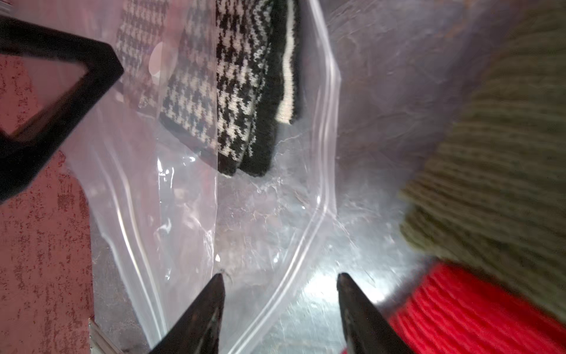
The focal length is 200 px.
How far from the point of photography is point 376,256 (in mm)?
145

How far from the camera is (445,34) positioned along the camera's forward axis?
12.1 cm

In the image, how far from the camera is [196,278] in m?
0.27

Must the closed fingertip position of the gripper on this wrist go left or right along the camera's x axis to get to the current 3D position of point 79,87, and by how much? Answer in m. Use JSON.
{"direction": "left", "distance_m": 0.110}

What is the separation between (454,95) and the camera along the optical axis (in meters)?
0.12

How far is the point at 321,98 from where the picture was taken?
0.16m

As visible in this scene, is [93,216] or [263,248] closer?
[263,248]

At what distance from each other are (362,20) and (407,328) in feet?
0.63

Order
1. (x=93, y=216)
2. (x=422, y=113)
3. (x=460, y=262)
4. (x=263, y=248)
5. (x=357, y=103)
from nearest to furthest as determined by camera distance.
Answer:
(x=460, y=262), (x=422, y=113), (x=357, y=103), (x=263, y=248), (x=93, y=216)

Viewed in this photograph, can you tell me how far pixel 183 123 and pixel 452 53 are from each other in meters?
0.25

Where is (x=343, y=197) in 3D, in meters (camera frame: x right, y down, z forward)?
(0.051, 0.017, 0.158)

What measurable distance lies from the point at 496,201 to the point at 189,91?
267 millimetres

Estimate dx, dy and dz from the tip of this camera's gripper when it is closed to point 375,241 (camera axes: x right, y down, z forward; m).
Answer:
(0.069, -0.005, 0.050)

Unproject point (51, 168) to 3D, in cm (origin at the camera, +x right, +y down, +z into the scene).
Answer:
(-60.3, -1.5, 52.3)

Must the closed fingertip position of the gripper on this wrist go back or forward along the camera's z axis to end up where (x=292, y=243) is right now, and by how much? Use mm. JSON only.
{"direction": "forward", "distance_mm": 89}

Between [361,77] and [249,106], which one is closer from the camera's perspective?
[361,77]

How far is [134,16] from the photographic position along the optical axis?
0.30 metres

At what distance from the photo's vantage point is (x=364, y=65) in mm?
146

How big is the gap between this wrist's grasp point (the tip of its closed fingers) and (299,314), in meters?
0.11

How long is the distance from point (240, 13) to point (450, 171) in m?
0.20

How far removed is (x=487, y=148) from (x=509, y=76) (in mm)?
31

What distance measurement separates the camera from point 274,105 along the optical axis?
0.599 feet

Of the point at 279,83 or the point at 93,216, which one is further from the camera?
the point at 93,216

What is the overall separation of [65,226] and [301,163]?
712 millimetres

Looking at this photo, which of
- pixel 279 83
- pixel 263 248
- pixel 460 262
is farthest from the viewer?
pixel 263 248

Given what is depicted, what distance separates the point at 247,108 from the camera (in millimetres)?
188

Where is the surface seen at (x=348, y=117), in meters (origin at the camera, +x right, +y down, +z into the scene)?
(0.053, -0.041, 0.154)
